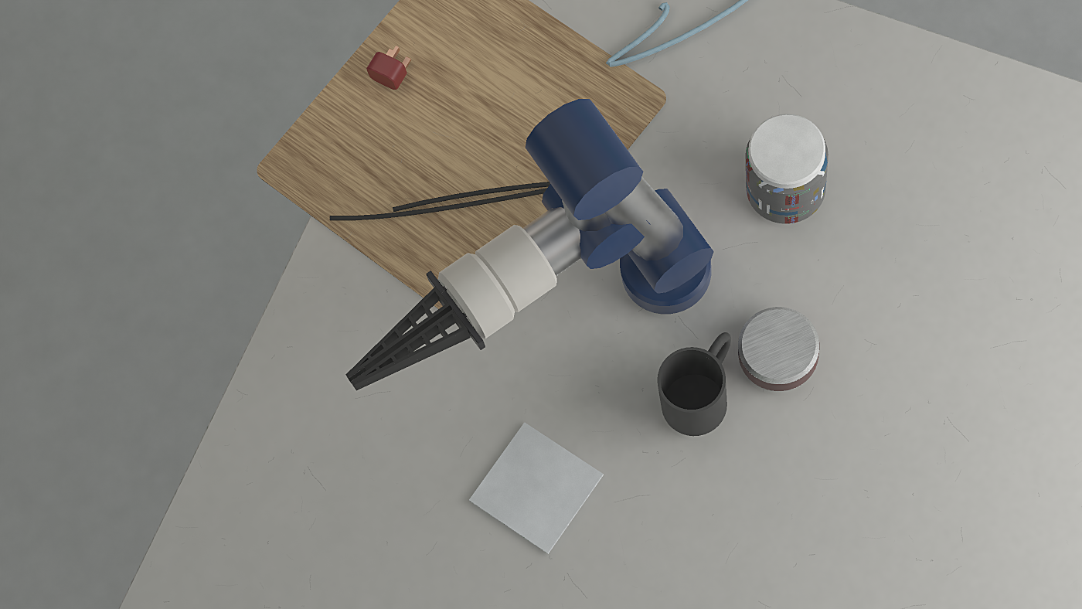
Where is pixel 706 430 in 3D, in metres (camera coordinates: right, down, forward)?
(0.174, 0.131, 2.219)

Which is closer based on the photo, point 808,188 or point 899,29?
point 808,188

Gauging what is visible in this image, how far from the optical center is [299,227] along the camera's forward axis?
11.041 feet

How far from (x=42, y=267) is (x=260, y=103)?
0.437 meters

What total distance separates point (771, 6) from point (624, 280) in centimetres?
37.3

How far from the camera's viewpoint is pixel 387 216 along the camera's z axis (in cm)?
233.9

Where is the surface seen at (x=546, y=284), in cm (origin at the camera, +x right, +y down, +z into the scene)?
(0.5, -2.0, 203.2)

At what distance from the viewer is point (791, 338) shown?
2219 millimetres

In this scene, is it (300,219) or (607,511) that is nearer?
(607,511)

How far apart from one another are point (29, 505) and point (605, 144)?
1.690 meters

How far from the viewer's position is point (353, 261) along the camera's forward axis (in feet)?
7.657

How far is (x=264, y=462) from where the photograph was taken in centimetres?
227.0

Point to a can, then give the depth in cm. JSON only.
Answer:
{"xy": [778, 348], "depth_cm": 221.7}

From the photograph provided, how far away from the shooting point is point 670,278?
7.163ft

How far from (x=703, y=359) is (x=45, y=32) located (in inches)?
68.39

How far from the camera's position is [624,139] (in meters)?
2.346

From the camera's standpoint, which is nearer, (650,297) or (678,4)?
(650,297)

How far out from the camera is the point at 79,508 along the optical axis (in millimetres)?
3251
